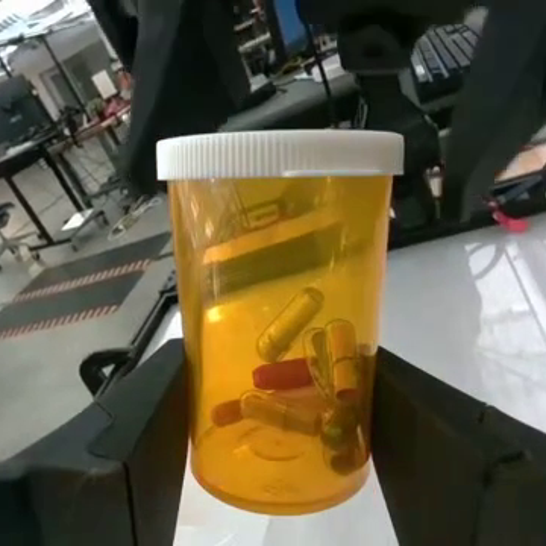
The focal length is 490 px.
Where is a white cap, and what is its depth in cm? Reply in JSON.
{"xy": [260, 153], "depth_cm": 7.6}
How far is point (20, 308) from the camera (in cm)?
364.8
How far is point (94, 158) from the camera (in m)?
4.738
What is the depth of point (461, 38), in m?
0.997
